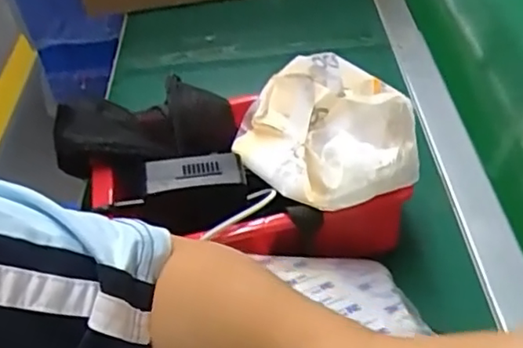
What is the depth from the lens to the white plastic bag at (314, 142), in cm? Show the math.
Opposite edges: (232, 145), (418, 146)
Actual size parallel to the image plane ≈ 14.8 cm
Size in pixels = sqrt((418 - 232)^2 + (146 - 145)^2) = 186 px
Focal length ≈ 600 px
Distance = focal length * actual size / size in pixels = 600 * 14.8 / 186 = 47.7 cm
